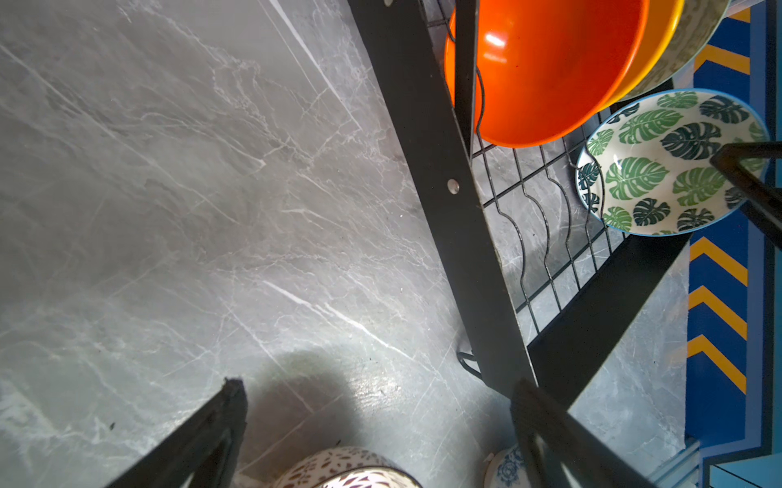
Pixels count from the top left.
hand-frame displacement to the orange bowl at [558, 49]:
0.12 metres right, 0.11 metres up, 0.15 metres forward
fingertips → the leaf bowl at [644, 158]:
0.36 metres
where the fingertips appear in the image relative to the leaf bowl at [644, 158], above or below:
below
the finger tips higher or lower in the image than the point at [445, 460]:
higher
